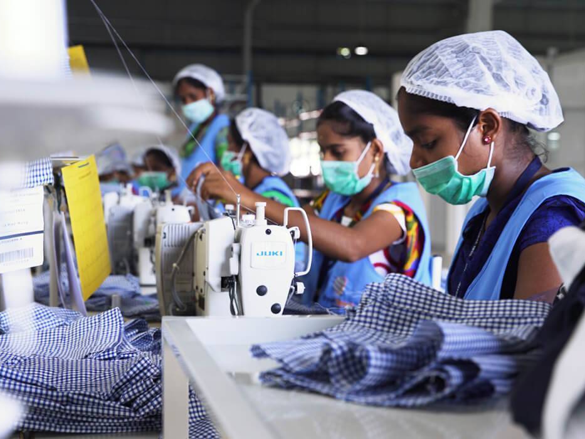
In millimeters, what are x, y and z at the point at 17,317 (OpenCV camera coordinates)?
(-623, 222, 1731)

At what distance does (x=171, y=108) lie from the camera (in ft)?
2.63

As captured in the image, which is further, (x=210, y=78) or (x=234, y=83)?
(x=234, y=83)

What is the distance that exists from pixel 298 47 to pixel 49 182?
41.0ft

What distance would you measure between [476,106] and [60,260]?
1.58m

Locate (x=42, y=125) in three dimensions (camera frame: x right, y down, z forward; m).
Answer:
(-0.16, -0.06, 0.47)

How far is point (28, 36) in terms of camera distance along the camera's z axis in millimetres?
546

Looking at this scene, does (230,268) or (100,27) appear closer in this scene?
(230,268)

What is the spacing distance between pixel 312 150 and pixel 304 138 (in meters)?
0.32

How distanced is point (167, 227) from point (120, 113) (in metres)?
1.91

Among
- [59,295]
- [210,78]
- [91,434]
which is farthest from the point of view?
[210,78]

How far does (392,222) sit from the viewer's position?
2557 millimetres

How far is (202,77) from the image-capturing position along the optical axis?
4846mm

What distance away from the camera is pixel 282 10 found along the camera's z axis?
13.8 meters

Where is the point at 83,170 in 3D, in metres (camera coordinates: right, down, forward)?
(-0.63, -0.15, 2.32)

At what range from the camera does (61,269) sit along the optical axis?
2.64m

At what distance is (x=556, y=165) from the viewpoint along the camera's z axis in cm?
844

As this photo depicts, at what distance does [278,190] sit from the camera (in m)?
3.68

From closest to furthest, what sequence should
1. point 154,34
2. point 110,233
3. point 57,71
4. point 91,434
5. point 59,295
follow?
point 57,71
point 91,434
point 59,295
point 110,233
point 154,34

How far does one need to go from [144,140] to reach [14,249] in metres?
1.17

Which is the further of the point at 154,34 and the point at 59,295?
the point at 154,34

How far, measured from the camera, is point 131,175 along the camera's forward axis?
6874 mm

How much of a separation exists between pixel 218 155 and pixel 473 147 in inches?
120
